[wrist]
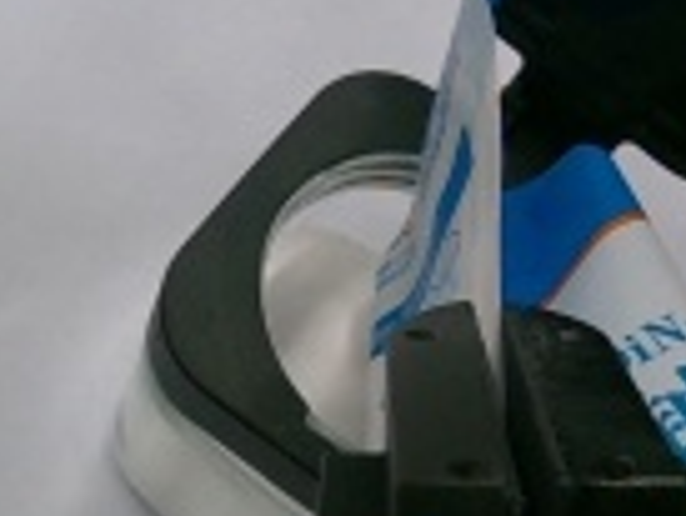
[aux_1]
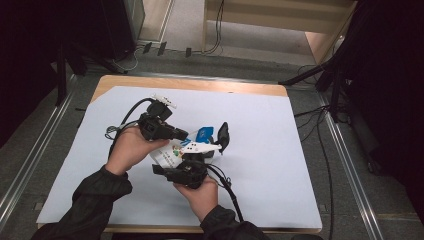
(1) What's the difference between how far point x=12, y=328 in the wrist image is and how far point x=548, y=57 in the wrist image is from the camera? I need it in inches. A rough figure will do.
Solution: 2
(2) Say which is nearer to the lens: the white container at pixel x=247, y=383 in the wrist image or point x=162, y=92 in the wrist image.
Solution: white container at pixel x=247, y=383 in the wrist image
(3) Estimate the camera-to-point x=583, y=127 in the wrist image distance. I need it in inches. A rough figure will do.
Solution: 8
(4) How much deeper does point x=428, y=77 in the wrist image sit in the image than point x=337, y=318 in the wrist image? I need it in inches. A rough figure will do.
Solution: 5
